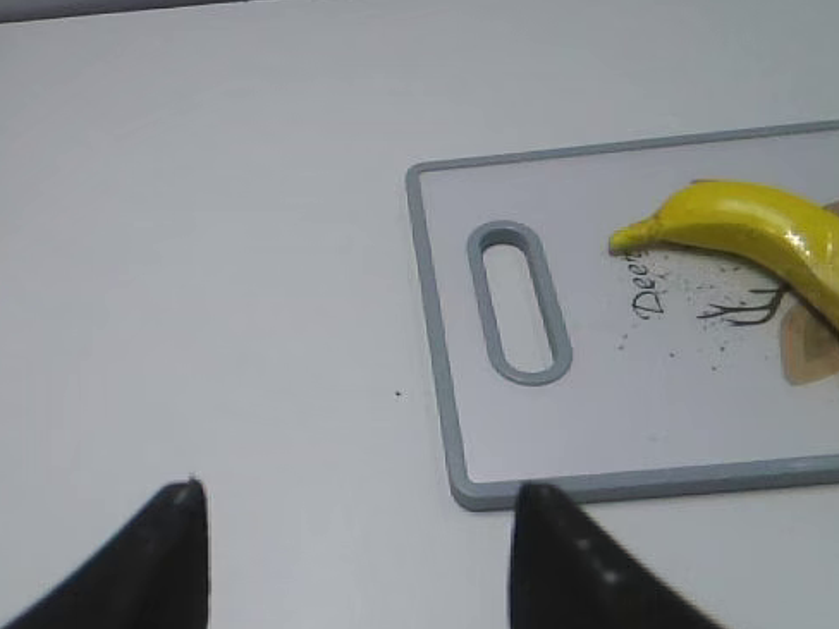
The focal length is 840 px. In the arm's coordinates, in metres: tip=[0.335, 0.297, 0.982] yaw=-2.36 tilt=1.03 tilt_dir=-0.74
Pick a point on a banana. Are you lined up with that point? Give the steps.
Banana: pixel (776, 227)
Where the gripper would land if it went straight down: below the image
Offset right in the image ~ 0.192 m
Offset up in the image ~ 0.245 m
Image right, in the arm's axes = (cos(yaw), sin(yaw)) = (cos(-2.36), sin(-2.36)) = (-0.710, -0.704)
Image up, in the arm's axes = (-sin(yaw), cos(yaw)) = (0.704, -0.710)
Move = offset right * image right + offset up * image up = 0.192 * (-0.710, -0.704) + 0.245 * (0.704, -0.710) = (0.036, -0.309) m
Target = tip + move = (0.335, 0.297) + (0.036, -0.309) = (0.371, -0.012) m
Length of the move = sqrt(0.036**2 + (-0.309)**2) = 0.311 m
Lined up (within 0.02 m)? 0.311 >= 0.02, so no
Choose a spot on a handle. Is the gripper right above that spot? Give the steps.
Handle: pixel (497, 234)
Where the gripper would land if it went straight down: below the image
Offset right in the image ~ 0.065 m
Offset up in the image ~ 0.283 m
Image right, in the arm's axes = (cos(yaw), sin(yaw)) = (cos(-2.36), sin(-2.36)) = (-0.710, -0.704)
Image up, in the arm's axes = (-sin(yaw), cos(yaw)) = (0.704, -0.710)
Move = offset right * image right + offset up * image up = 0.065 * (-0.710, -0.704) + 0.283 * (0.704, -0.710) = (0.153, -0.247) m
Target = tip + move = (0.335, 0.297) + (0.153, -0.247) = (0.488, 0.050) m
Length of the move = sqrt(0.153**2 + (-0.247)**2) = 0.291 m
Lined up (within 0.02 m)? 0.291 >= 0.02, so no
